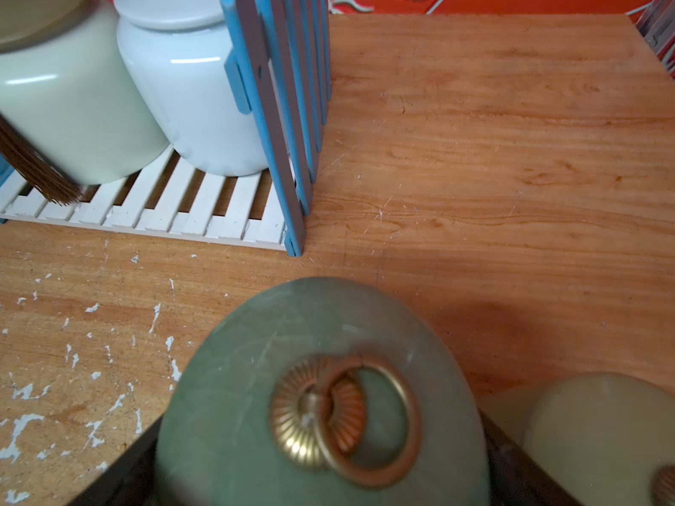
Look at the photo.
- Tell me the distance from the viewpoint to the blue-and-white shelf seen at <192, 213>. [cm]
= 23.6
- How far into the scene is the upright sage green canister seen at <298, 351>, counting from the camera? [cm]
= 7.0
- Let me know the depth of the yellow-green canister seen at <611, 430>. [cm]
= 9.9
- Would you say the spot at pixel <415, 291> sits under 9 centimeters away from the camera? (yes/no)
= No.
